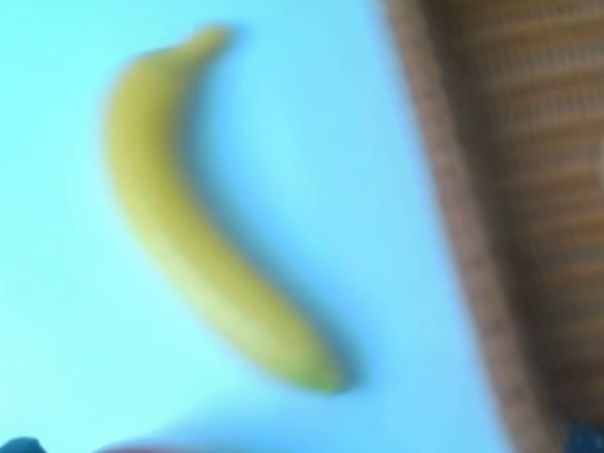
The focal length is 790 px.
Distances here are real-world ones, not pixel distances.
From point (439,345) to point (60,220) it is 7.6 inches.
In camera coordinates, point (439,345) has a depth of 14.6 inches.
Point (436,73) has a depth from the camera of 13.4 inches.
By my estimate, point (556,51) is 14.9 inches from the camera.
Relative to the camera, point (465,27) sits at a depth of 15.0 inches.
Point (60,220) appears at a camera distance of 15.3 inches.
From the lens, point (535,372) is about 13.6 inches away.
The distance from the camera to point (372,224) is 15.2 inches.
